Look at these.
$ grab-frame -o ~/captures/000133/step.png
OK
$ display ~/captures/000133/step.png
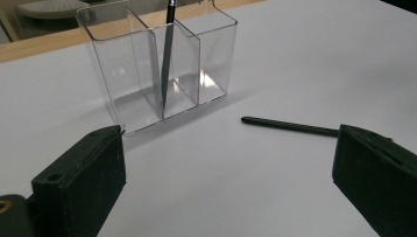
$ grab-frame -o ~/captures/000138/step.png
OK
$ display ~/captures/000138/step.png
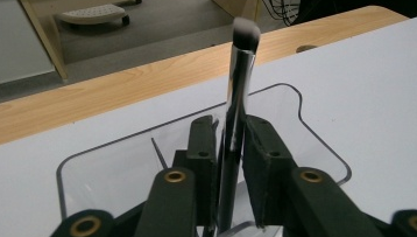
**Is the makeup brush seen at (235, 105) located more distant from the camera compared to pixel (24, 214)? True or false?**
False.

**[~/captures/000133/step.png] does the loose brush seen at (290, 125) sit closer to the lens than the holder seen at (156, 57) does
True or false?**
False.

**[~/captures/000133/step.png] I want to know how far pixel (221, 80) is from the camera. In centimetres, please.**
Roughly 27.2 centimetres from the viewpoint.

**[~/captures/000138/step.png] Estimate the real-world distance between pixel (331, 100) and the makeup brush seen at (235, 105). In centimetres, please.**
24.0 centimetres

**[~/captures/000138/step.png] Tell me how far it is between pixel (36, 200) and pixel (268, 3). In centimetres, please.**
About 175.7 centimetres apart.

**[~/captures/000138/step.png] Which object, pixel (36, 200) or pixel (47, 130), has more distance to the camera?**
Probably pixel (47, 130).

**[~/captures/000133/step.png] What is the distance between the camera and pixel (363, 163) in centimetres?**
Its depth is about 8.0 centimetres.

